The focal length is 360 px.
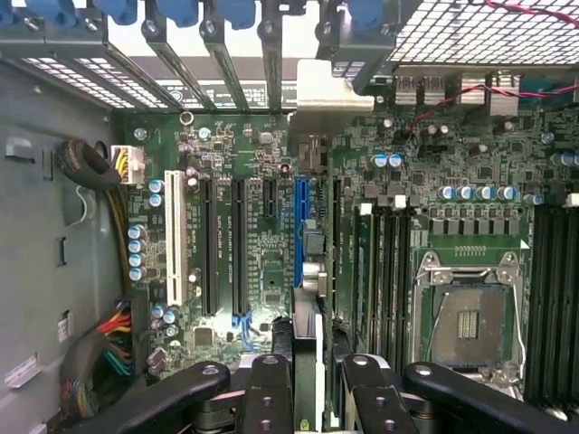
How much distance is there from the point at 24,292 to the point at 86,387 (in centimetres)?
5.8

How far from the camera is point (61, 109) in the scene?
0.176 metres

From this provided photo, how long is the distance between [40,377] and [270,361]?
0.410 ft

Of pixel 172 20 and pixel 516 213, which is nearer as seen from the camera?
pixel 172 20

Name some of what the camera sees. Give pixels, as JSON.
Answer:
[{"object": "gpu", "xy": [308, 308]}]

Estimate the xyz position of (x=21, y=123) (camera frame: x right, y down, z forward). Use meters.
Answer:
(-0.113, -0.041, 0.149)

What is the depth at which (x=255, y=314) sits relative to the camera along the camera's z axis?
0.241m

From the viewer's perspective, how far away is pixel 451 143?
0.236 m

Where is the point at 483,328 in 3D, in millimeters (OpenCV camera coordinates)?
(134, 74, 244)

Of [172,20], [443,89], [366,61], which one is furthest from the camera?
[443,89]

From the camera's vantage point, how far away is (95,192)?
205 mm

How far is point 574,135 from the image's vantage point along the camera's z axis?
0.237 meters

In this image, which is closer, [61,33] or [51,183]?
[61,33]

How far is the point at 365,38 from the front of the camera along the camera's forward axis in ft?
0.408

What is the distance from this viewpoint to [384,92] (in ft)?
0.735

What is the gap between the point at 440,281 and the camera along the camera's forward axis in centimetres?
23.7

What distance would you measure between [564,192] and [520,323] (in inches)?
3.70

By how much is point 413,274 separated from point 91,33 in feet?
0.718
